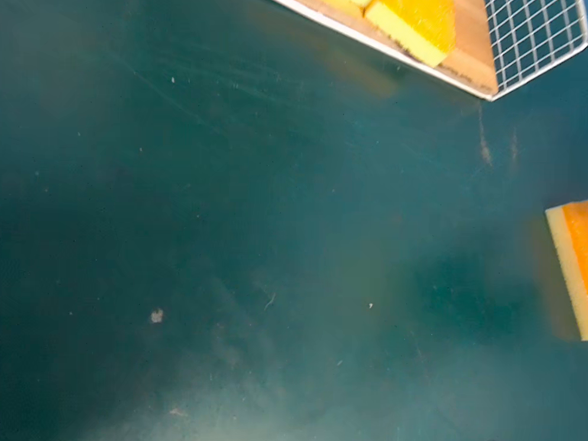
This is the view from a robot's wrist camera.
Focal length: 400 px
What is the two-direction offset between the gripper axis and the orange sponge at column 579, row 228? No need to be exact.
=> Right by 27 centimetres, then down by 8 centimetres.
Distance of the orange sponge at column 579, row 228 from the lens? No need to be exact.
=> 35 centimetres.
